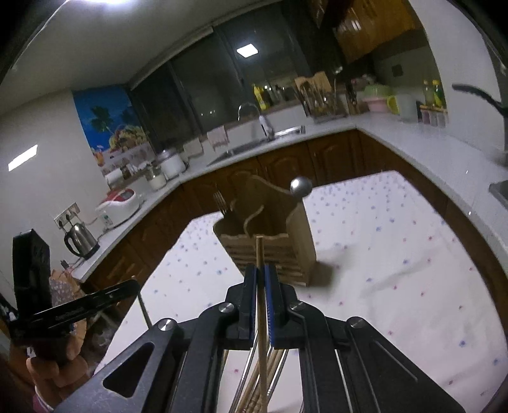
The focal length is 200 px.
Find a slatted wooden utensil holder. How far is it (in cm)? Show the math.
Position in the image: (265, 210)
Endpoints: (226, 213), (315, 255)
Size in pixels = √((315 - 226)² + (255 - 213)²) = 98 px
True size ≈ 17.8 cm
Depth = focal length × true size / size in pixels = 200 × 17.8 / 98 = 36.3 cm
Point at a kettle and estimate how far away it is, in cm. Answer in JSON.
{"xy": [90, 244], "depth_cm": 86.5}
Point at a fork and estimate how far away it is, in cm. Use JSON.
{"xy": [223, 207], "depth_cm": 35.7}
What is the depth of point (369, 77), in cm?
120.5
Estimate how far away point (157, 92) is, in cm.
178.1
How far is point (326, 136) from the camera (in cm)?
113.0
